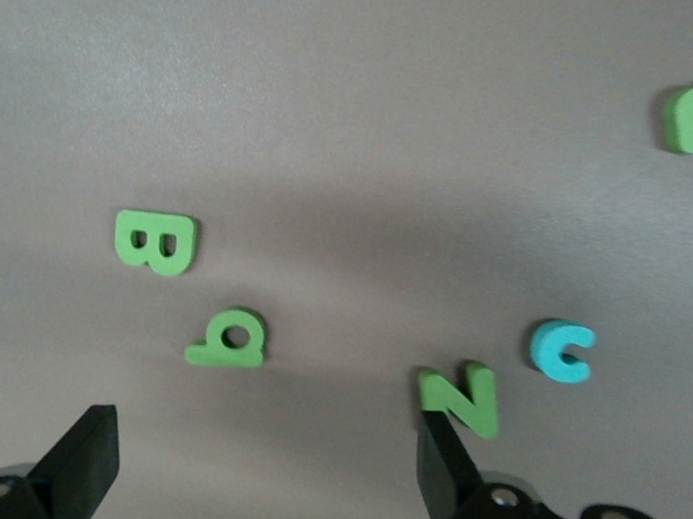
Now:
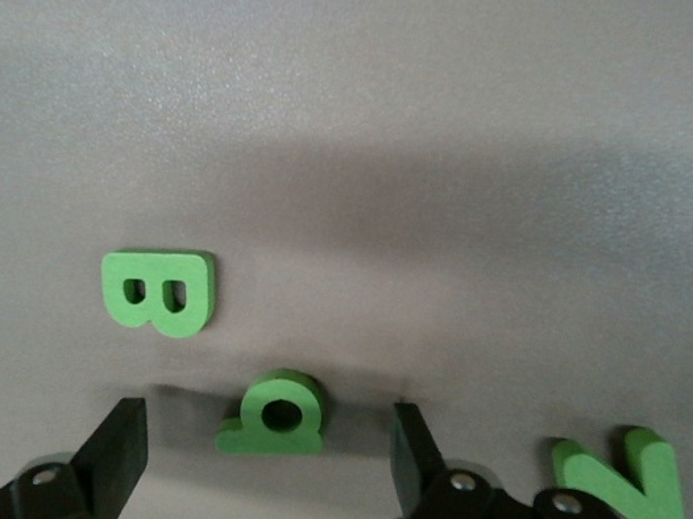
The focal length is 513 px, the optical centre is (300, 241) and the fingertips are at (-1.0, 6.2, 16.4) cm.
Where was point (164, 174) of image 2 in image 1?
[167, 159]
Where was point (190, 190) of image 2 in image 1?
[185, 172]
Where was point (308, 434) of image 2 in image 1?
[253, 351]
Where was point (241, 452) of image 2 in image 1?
[203, 362]
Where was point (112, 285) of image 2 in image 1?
[122, 233]
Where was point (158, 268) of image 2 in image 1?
[158, 224]
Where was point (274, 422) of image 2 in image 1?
[229, 341]
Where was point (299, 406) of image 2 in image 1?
[249, 331]
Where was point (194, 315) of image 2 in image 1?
[180, 260]
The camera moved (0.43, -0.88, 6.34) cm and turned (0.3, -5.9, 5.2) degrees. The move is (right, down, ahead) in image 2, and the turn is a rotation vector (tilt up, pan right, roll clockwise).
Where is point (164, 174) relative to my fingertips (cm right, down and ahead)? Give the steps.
Match in image 1: (167, 159)
Lens distortion: small
Without the rotation = (167, 159) rotated by (-0.3, 5.9, -5.2) degrees = (216, 173)
Shift in x = 216 - 164 = 52 px
Pixels from centre = 216 - 300 = -84 px
Depth = (focal length * move right - pixels from centre * move ahead) / shift = (513 * 0.43 - (-84) * 6.34) / 52 = (220.59 - (-532.56)) / 52 = 753.15 / 52 = 14.5 cm
Right of the camera = (x - centre x) * depth / focal length = (164 - 300) * 14.5 / 513 = -3.8 cm
Down from the camera = (y - centre y) * depth / focal length = (174 - 241) * 14.5 / 513 = -1.9 cm
Offset = (right, down, depth) - fingertips = (-3.8, -1.9, 14.5) - (-1.0, 6.2, 16.4) = (-2.8, -8.1, -1.9) cm
If I closed now, would that point be between the fingertips? no
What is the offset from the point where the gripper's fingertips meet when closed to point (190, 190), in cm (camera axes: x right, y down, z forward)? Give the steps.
Match in image 1: (185, 172)
Lens distortion: small
Without the rotation = (185, 172) rotated by (-0.3, 5.9, -5.2) degrees = (234, 184)
Shift in x = 234 - 190 = 44 px
Pixels from centre = 234 - 300 = -66 px
Depth = (focal length * move right - pixels from centre * move ahead) / shift = (513 * 0.43 - (-66) * 6.34) / 44 = (220.59 - (-418.44)) / 44 = 639.03 / 44 = 14.5 cm
Right of the camera = (x - centre x) * depth / focal length = (190 - 300) * 14.5 / 513 = -3.1 cm
Down from the camera = (y - centre y) * depth / focal length = (190 - 241) * 14.5 / 513 = -1.4 cm
Offset = (right, down, depth) - fingertips = (-3.1, -1.4, 14.5) - (-1.0, 6.2, 16.4) = (-2.1, -7.6, -1.9) cm
If I closed now, would that point be between the fingertips? no
